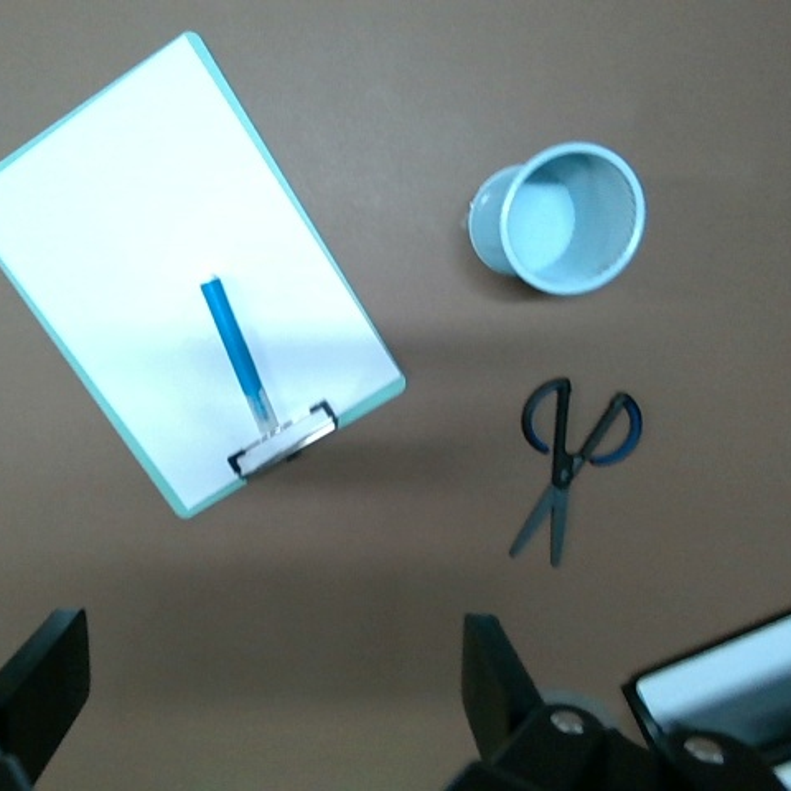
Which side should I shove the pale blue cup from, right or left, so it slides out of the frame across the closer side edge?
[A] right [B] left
B
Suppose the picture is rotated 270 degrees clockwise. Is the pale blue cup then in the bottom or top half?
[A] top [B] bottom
A
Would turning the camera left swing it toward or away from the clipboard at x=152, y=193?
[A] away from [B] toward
B
